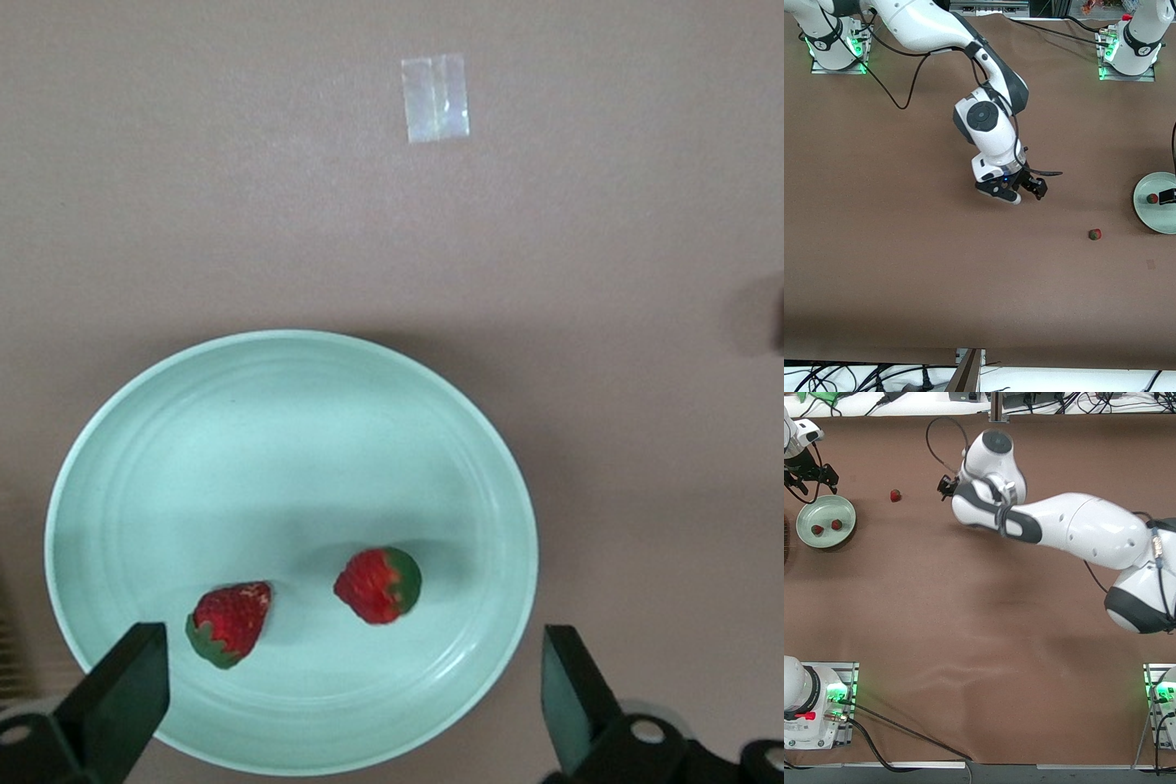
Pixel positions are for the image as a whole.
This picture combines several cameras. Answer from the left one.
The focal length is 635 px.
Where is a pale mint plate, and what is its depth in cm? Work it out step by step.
Location: (294, 441)
Edges: (122, 391), (466, 712)
Size in pixels = √((466 - 122)² + (712 - 391)²) = 471 px
Real size ≈ 19.3 cm
Distance from the camera = focal length × real size / size in pixels = 635 × 19.3 / 471 = 26.0 cm
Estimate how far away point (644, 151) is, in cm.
24.6
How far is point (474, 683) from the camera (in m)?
0.271
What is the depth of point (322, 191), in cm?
24.5
